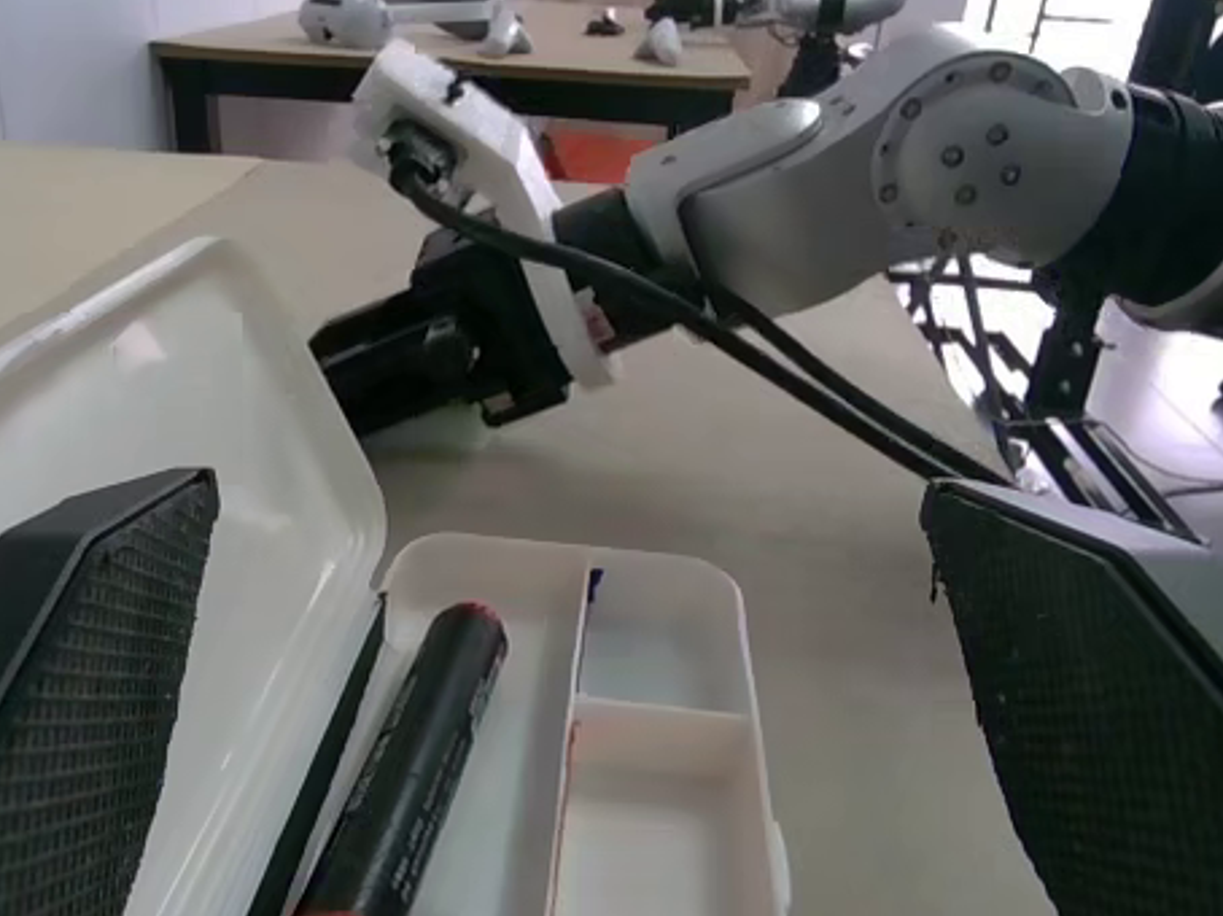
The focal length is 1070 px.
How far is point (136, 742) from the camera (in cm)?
8.1
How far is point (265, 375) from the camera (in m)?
0.249
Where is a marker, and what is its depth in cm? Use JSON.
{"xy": [370, 874], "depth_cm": 19.1}
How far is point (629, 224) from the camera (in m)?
0.322
